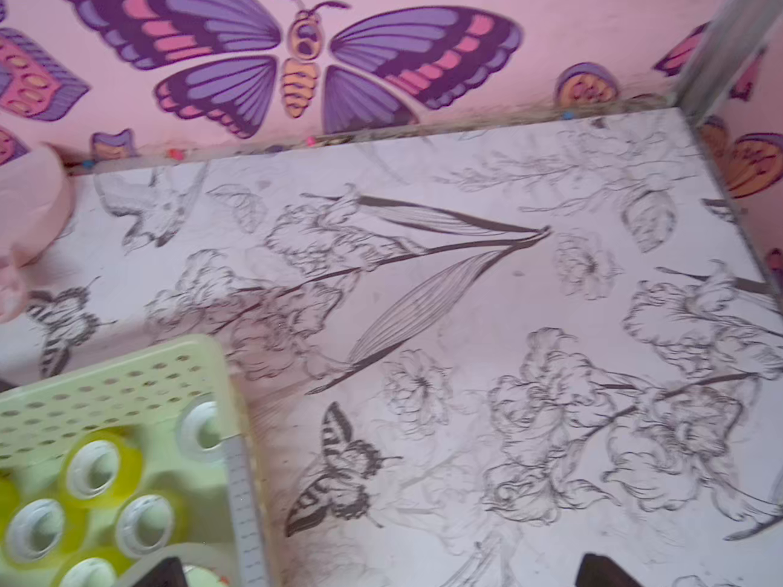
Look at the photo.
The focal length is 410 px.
Q: How far into the scene is the wide tape roll @ column 203, row 557, counting from the camera (inches)?
A: roughly 9.2 in
Q: Could you tell me the width of the yellow roll @ column 102, row 467 (inches)?
A: roughly 2.1 in
Q: What is the distance between the camera and the yellow roll @ column 102, row 467 (inches)?
A: roughly 11.9 in
